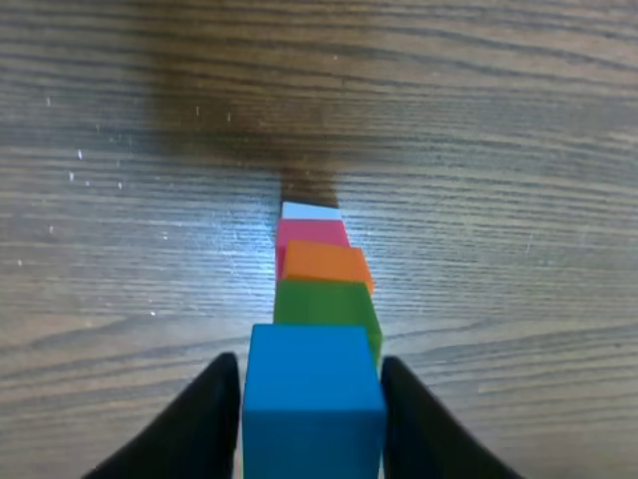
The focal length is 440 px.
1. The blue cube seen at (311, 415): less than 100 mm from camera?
yes
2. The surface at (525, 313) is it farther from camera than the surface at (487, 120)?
yes
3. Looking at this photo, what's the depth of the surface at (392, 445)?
Its depth is about 87 mm.
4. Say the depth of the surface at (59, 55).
167 mm or so.
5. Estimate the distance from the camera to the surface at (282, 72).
I'd estimate 175 mm.
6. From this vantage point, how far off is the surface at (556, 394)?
248 mm or so.
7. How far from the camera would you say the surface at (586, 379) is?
Estimated at 246 mm.
